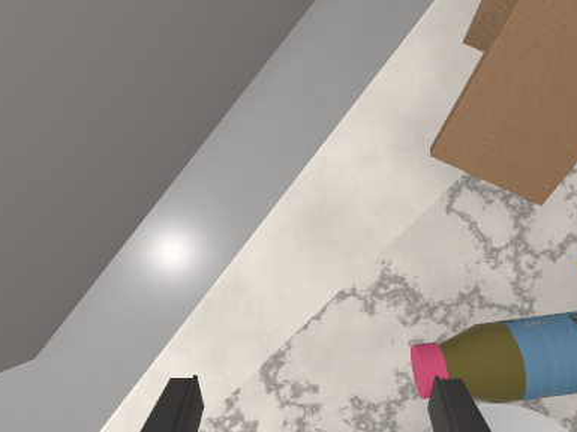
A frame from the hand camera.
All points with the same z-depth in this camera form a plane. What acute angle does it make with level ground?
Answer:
6 degrees
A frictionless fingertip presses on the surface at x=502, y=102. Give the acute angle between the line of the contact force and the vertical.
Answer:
36 degrees
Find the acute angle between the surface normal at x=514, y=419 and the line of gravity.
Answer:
26 degrees
